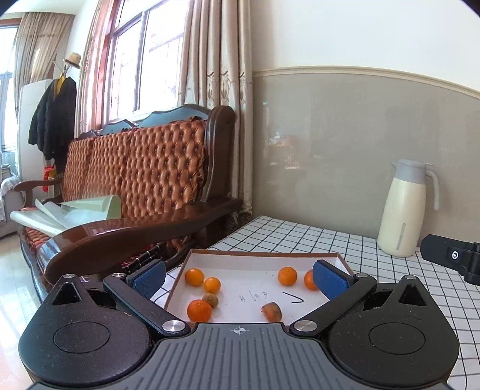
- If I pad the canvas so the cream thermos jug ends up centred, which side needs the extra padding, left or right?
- Right.
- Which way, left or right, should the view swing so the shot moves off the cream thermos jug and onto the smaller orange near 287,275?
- Left.
